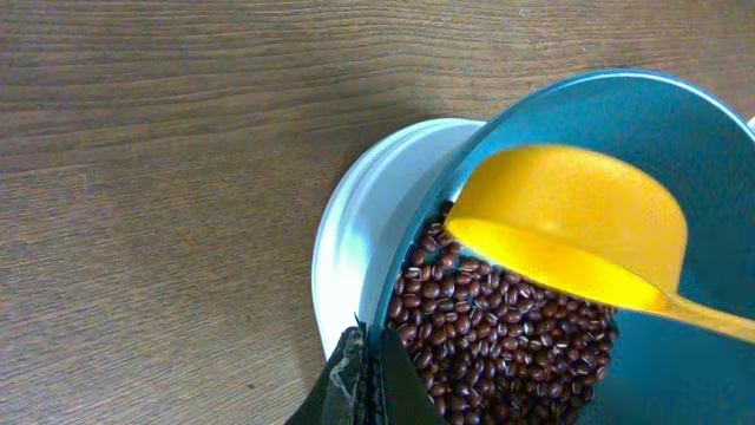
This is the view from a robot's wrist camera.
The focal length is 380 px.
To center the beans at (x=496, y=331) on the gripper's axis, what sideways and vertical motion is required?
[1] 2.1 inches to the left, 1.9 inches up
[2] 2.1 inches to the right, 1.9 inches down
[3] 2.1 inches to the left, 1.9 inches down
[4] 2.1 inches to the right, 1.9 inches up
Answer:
2
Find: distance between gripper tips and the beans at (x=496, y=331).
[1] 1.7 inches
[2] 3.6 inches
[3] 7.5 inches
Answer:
2
